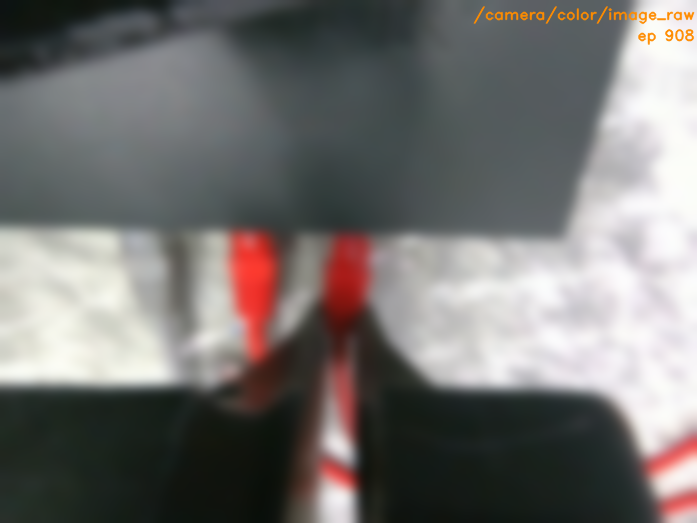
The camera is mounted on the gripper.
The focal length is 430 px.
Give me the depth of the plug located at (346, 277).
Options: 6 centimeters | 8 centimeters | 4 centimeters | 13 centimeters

13 centimeters

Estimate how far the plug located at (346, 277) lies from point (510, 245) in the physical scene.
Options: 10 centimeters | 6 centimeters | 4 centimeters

6 centimeters

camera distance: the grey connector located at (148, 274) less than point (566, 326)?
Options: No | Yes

Yes

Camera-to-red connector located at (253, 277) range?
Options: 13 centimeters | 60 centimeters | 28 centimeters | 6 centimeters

13 centimeters

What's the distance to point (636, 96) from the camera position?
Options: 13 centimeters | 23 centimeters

13 centimeters

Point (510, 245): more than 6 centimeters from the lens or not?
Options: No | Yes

Yes

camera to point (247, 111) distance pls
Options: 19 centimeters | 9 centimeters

9 centimeters

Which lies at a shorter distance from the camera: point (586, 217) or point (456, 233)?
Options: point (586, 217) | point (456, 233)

point (456, 233)

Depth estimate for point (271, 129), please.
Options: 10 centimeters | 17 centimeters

10 centimeters

